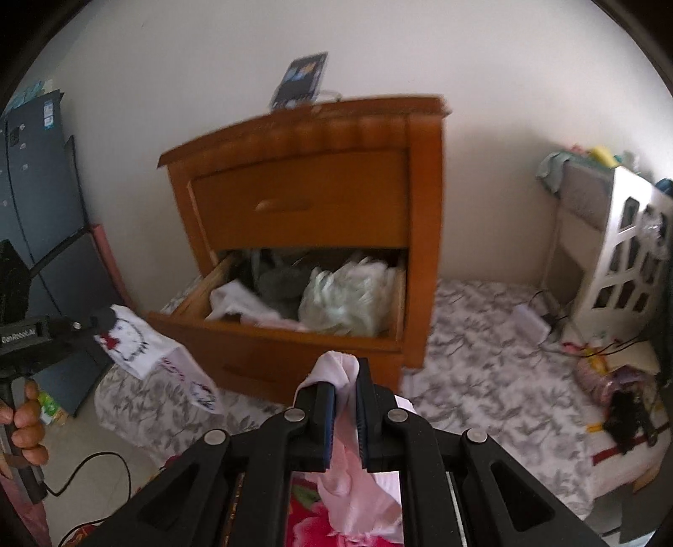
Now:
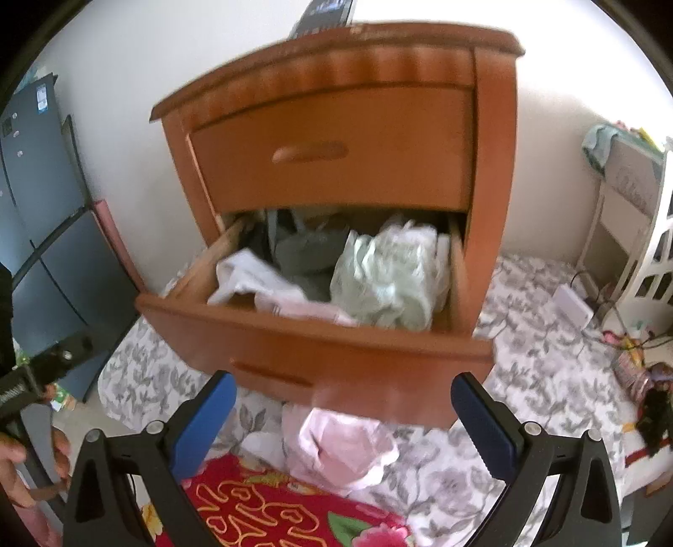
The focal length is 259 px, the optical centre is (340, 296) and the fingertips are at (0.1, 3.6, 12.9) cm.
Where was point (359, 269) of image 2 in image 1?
[319, 296]
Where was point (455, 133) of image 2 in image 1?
[394, 186]
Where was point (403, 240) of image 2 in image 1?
[356, 274]
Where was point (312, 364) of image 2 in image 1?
[276, 361]
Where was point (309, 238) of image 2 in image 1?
[286, 272]
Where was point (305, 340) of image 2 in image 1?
[271, 341]
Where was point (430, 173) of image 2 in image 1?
[375, 220]
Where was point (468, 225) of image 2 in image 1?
[409, 259]
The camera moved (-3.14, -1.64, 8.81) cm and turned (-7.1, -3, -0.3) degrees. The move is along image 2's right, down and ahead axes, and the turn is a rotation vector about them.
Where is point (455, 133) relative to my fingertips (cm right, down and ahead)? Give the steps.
Match in image 1: (394, 186)
Lens distortion: too large to triangulate
Depth ≈ 21.4 cm
Right of the camera ≈ 12.1 cm
Down from the camera ≈ -17.2 cm
Offset = (right, down, depth) - fingertips = (12.1, -17.2, 21.4) - (0.1, 3.6, 12.9) = (12.0, -20.8, 8.5) cm
Between the fingers? no
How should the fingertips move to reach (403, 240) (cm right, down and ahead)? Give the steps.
Match in image 1: (356, 274)
Lens distortion: too large to triangulate
Depth ≈ 30.2 cm
Right of the camera ≈ 7.6 cm
Down from the camera ≈ -6.7 cm
Offset = (right, down, depth) - fingertips = (7.6, -6.7, 30.2) - (0.1, 3.6, 12.9) = (7.5, -10.3, 17.3) cm
Between the fingers? no
